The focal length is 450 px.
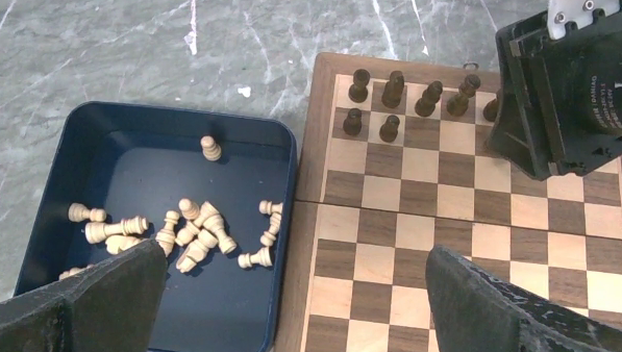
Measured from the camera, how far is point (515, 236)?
35.9 centimetres

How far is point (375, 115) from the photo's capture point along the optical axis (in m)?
0.395

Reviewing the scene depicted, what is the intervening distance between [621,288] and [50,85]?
53.0 cm

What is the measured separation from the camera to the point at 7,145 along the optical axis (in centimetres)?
41.1

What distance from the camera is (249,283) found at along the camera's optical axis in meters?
0.368

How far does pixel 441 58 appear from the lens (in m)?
0.444

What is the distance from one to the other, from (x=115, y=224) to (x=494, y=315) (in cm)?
34.7

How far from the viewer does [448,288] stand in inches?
4.81

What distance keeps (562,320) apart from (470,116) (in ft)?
1.102

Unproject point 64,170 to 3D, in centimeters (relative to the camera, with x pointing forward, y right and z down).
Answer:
(35.7, -19.6, -0.4)

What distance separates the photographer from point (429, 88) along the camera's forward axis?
1.185ft

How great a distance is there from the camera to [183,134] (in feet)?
1.316

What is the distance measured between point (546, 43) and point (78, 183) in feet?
1.186

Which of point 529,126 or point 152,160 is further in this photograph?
point 152,160

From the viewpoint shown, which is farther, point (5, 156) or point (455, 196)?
point (5, 156)

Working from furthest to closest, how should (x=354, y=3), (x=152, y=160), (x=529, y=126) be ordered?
(x=354, y=3)
(x=152, y=160)
(x=529, y=126)

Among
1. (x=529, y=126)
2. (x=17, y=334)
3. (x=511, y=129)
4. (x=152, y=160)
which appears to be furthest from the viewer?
(x=152, y=160)

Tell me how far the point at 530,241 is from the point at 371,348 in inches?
6.10

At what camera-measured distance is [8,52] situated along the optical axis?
44.4 centimetres

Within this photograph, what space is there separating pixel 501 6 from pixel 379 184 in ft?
0.806

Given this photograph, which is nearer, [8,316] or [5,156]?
[8,316]

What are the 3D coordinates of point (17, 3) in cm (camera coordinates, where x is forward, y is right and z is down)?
(46.3, -29.9, -17.5)

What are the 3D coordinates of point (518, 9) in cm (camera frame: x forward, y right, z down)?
(46.5, 21.2, -17.0)
